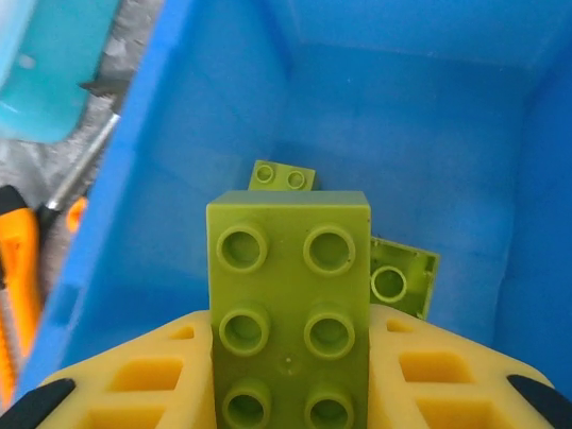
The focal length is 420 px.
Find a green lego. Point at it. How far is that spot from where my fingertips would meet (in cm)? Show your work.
Where the fingertips would meet: pixel (288, 331), depth ≈ 9.3 cm
Green lego: pixel (288, 303), depth ≈ 7.7 cm
Ahead = object depth - fingertip depth = 7.7 - 9.3 = -1.6 cm
Right of the fingertips ≈ 0.0 cm
Down from the fingertips ≈ -1.2 cm
Distance = √(ahead² + right² + down²) = √((-1.6)² + 0.0² + (-1.2)²) = 2.0 cm
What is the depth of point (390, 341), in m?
0.074
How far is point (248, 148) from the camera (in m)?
0.206
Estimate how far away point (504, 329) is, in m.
0.172
